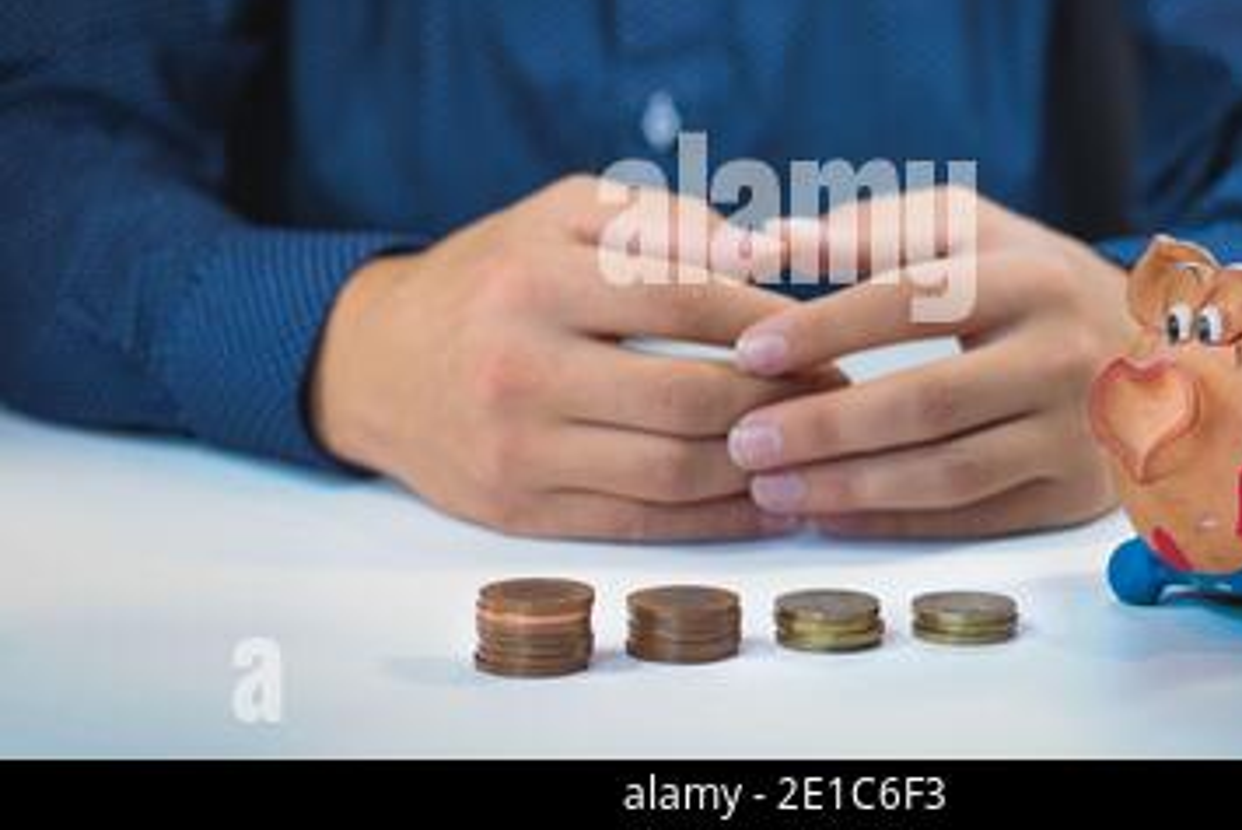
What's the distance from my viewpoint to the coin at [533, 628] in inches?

27.9

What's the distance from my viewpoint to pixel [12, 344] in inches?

37.4

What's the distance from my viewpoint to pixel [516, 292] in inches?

32.9

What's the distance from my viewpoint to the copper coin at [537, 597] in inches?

28.4

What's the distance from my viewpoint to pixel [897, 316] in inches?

32.1

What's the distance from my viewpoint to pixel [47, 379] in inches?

37.0

